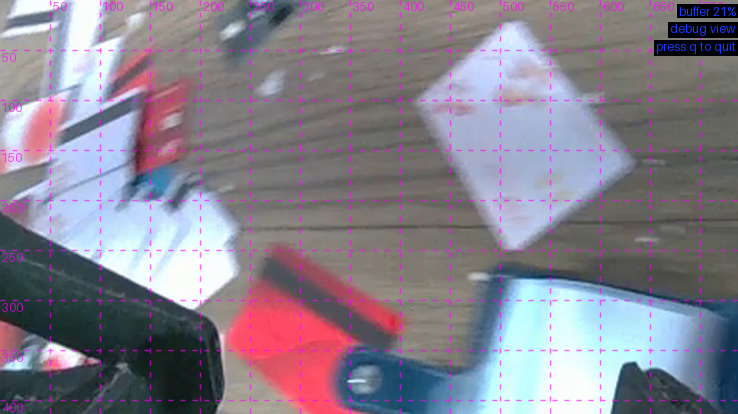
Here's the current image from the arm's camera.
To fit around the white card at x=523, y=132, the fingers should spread 5.7 centimetres.
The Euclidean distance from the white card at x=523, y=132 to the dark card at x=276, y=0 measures 18.4 centimetres.
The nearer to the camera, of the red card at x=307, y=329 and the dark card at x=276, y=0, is the red card.
